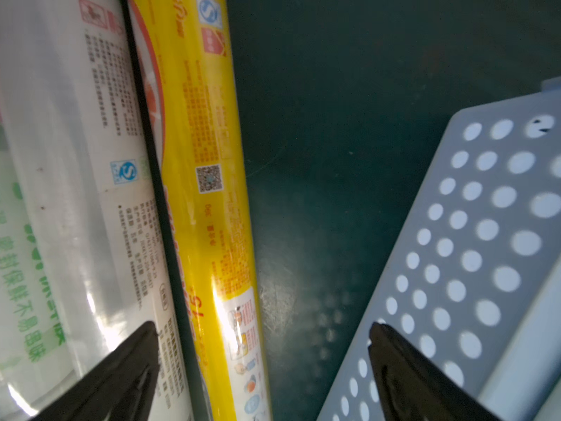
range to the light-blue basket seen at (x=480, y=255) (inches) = 4
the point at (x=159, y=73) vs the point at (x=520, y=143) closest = point at (x=159, y=73)
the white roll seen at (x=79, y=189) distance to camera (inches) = 3
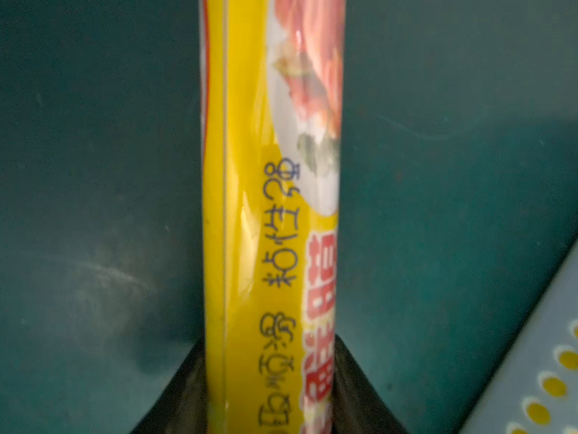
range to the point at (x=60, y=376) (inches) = 3
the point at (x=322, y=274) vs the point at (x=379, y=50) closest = point at (x=322, y=274)
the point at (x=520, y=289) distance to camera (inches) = 6
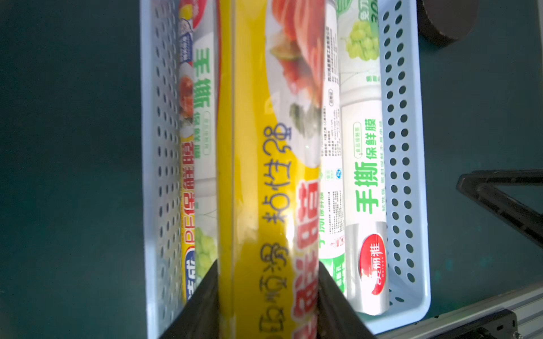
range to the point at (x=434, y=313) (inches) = 12
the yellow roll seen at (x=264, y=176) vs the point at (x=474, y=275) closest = yellow roll seen at (x=264, y=176)
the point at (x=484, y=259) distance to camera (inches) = 13
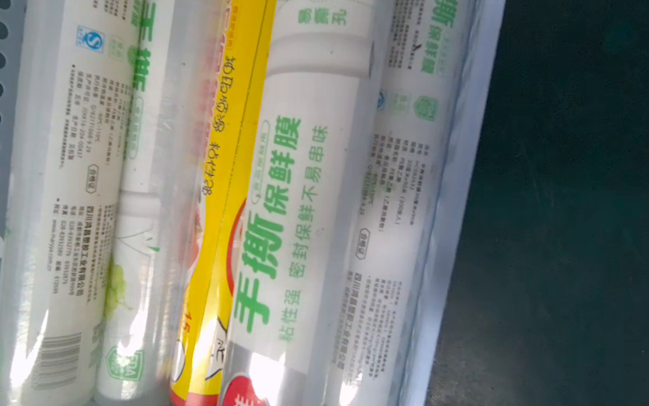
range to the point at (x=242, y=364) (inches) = 6
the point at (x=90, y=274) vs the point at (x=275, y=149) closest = point at (x=275, y=149)
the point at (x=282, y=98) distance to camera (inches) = 6
